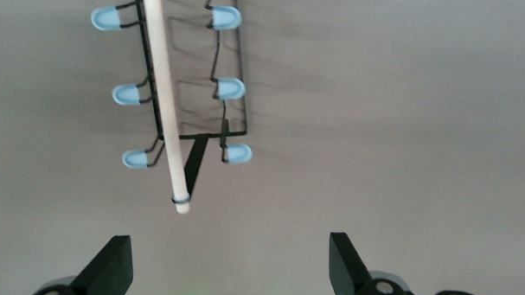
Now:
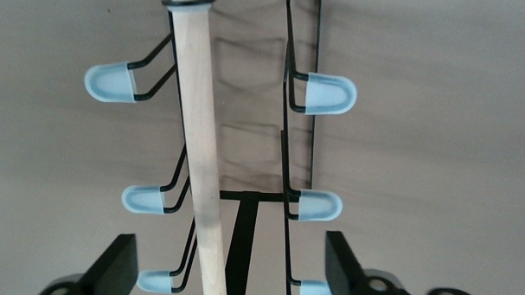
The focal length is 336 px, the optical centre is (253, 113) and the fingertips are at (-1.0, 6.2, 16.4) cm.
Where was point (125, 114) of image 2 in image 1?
[111, 73]
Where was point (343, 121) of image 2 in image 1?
[263, 71]
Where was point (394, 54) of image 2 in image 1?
[289, 20]
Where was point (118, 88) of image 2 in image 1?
[111, 21]
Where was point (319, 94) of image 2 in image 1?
[220, 16]
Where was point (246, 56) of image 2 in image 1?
[191, 29]
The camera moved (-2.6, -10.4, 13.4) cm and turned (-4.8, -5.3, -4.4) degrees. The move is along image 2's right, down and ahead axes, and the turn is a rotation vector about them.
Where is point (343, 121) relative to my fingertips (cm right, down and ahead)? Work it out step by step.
Match in image 1: (263, 71)
Lens distortion: small
Corrected for the turn = (263, 71) rotated by (4.8, 5.3, 4.4) degrees = (299, 44)
Parallax in y = 44 - 121 = -77 px
Pixels from centre = 44 - 113 = -69 px
Depth = (focal length * move down - pixels from centre * move ahead) / parallax = (336 * (-10.4) - (-69) * 13.4) / (-77) = (-3494.4 - (-924.6)) / (-77) = -2569.8 / (-77) = 33.4 cm
Right of the camera = (x - centre x) * depth / focal length = (343 - 253) * 33.4 / 336 = 8.9 cm
Down from the camera = (y - centre y) * depth / focal length = (121 - 113) * 33.4 / 336 = 0.8 cm
Offset = (right, down, depth) - fingertips = (8.9, 0.8, 33.4) - (-1.0, 6.2, 16.4) = (9.9, -5.4, 17.0) cm
Between the fingers? no
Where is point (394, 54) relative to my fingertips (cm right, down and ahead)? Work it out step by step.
Match in image 1: (289, 20)
Lens distortion: small
Corrected for the turn = (289, 20) rotated by (4.8, 5.3, 4.4) degrees = (331, -8)
Parallax in x = 331 - 394 = -63 px
Pixels from centre = 331 - 253 = 78 px
Depth = (focal length * move right - pixels from centre * move ahead) / parallax = (336 * (-2.6) - 78 * 13.4) / (-63) = (-873.6 - 1045.2) / (-63) = -1918.8 / (-63) = 30.5 cm
Right of the camera = (x - centre x) * depth / focal length = (394 - 253) * 30.5 / 336 = 12.8 cm
Down from the camera = (y - centre y) * depth / focal length = (54 - 113) * 30.5 / 336 = -5.4 cm
Offset = (right, down, depth) - fingertips = (12.8, -5.4, 30.5) - (-1.0, 6.2, 16.4) = (13.8, -11.6, 14.1) cm
Between the fingers? no
